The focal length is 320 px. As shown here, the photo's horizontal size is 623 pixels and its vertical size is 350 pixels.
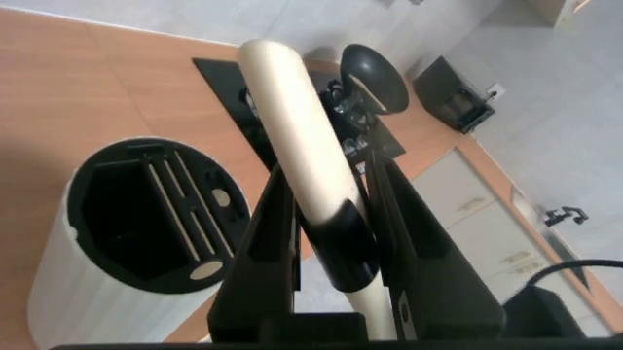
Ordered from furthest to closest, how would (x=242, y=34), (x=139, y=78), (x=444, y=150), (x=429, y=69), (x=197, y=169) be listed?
(x=429, y=69), (x=444, y=150), (x=242, y=34), (x=139, y=78), (x=197, y=169)

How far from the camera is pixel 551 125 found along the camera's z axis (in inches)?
65.64

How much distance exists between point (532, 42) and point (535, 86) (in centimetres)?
22.9

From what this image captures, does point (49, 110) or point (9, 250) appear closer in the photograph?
point (9, 250)

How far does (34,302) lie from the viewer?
29.7 centimetres

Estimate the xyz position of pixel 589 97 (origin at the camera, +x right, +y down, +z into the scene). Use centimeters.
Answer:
(139.8, -40.0, 155.6)

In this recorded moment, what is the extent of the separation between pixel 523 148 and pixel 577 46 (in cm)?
55.0

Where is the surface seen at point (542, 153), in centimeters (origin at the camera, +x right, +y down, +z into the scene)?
(127.7, -13.4, 171.2)

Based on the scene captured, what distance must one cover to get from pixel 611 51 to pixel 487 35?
55.9 centimetres

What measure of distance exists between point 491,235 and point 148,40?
167.2 cm

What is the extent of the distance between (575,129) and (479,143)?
1.496ft

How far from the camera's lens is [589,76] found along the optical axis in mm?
1541

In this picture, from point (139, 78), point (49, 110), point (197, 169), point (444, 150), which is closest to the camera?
point (197, 169)

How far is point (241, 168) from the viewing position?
0.657 metres

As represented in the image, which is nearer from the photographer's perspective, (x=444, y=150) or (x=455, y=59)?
(x=444, y=150)

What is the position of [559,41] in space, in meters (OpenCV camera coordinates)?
(1.268, -0.695, 1.584)

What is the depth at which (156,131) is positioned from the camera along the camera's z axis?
0.564 meters

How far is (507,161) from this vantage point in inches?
71.69

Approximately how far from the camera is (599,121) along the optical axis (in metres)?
1.551

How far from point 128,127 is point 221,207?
0.337 metres

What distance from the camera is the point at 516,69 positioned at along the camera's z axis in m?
1.715

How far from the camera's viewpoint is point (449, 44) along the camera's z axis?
1831 mm

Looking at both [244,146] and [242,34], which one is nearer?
[244,146]
